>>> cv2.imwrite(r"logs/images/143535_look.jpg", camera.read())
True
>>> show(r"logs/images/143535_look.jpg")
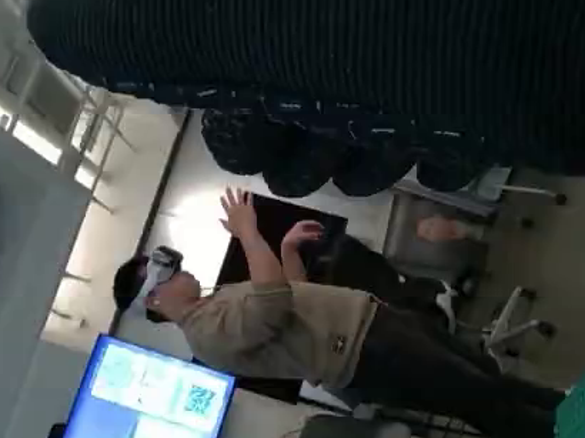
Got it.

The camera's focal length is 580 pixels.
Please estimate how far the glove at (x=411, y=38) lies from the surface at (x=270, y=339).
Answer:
1394 millimetres
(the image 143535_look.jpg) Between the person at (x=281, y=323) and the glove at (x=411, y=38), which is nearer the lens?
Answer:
the glove
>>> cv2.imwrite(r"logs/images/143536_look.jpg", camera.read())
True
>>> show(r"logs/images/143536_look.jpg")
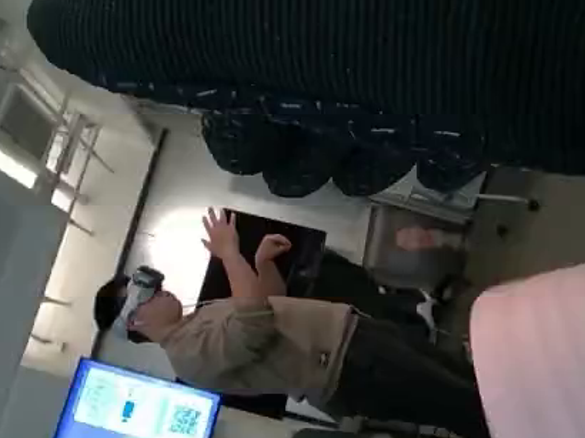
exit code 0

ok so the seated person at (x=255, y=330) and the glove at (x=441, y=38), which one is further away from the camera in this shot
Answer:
the seated person
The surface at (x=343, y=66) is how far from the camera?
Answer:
76 millimetres
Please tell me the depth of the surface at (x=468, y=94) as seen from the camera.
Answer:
72 millimetres
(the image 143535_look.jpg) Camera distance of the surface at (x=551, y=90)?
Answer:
62 millimetres
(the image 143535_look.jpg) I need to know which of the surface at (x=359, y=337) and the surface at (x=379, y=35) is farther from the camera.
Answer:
the surface at (x=359, y=337)
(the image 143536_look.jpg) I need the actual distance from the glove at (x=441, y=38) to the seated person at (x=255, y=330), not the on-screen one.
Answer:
1439 millimetres
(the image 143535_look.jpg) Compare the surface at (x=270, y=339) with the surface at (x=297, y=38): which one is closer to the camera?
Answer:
the surface at (x=297, y=38)
